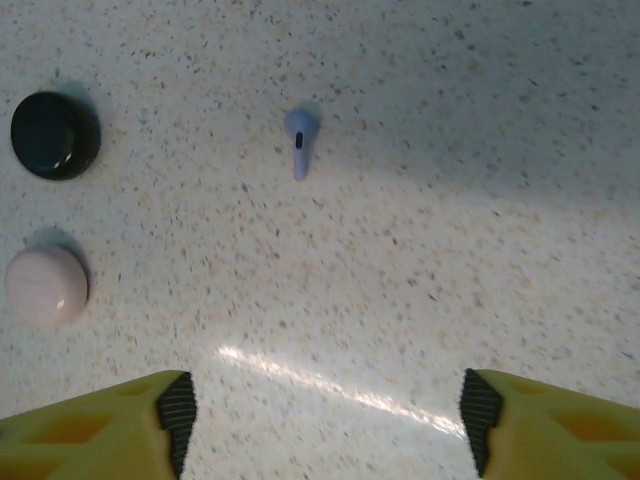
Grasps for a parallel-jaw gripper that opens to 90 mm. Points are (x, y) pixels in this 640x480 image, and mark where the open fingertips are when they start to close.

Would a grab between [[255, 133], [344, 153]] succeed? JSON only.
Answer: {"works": true}

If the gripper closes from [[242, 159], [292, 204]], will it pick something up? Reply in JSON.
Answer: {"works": false, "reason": "misses"}

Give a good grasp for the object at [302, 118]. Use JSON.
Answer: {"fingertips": [[264, 141], [336, 150]]}

